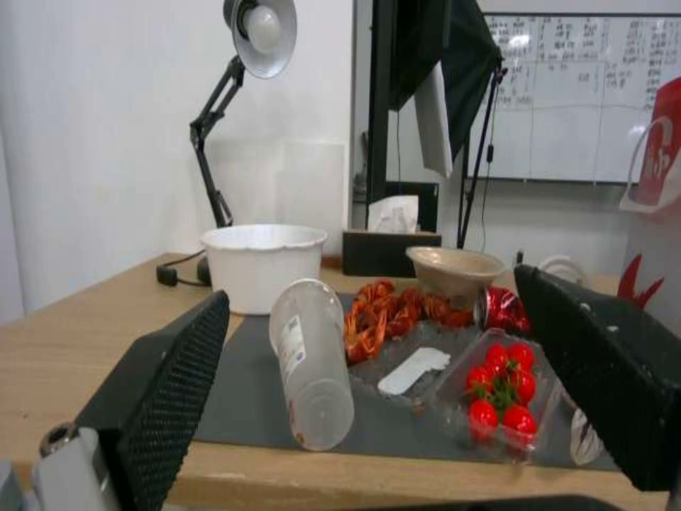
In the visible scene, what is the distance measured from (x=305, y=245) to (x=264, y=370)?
7.10 inches

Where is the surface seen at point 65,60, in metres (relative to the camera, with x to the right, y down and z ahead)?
(-0.683, -0.375, 0.828)

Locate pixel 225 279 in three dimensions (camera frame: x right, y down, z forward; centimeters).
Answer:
(-18.4, 1.8, 53.8)

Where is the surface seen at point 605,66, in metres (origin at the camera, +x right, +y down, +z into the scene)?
(1.825, -1.044, 2.409)

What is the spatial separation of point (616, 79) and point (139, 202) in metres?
3.012

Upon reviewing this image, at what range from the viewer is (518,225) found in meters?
2.967

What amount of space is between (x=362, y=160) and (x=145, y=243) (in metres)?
2.042

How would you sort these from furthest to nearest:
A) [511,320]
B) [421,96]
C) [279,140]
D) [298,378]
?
[421,96] → [279,140] → [511,320] → [298,378]

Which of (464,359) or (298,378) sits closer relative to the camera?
(298,378)

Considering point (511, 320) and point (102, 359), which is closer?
point (102, 359)

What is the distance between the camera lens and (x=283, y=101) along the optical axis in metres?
0.835

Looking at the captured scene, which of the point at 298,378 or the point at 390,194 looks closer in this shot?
the point at 298,378

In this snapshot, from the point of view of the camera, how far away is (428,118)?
1441mm

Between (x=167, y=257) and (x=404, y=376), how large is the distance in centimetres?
69.9

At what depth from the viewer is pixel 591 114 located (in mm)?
2468

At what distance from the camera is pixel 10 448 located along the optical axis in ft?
0.918

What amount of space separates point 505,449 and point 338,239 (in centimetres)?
60.6

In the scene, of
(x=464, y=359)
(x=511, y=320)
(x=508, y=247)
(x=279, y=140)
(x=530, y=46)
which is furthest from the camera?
(x=508, y=247)

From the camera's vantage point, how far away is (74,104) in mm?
845

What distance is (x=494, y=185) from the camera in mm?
2916

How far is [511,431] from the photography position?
0.902 ft

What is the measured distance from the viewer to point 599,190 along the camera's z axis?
2.903m

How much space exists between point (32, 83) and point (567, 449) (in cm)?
119.8
